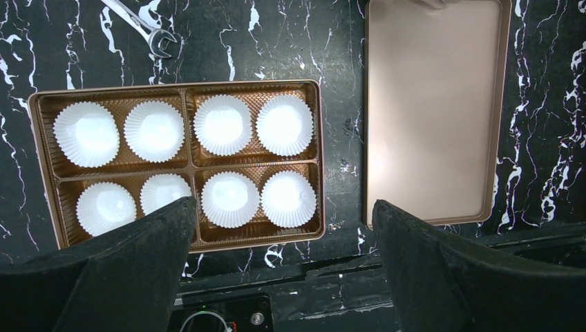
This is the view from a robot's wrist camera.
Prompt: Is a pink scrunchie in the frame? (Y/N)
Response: N

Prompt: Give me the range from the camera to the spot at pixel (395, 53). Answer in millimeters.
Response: 406 mm

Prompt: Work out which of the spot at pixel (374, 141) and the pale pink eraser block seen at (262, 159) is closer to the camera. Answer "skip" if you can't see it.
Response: skip

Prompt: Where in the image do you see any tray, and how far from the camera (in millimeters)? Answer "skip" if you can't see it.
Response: (175, 86), 332 mm

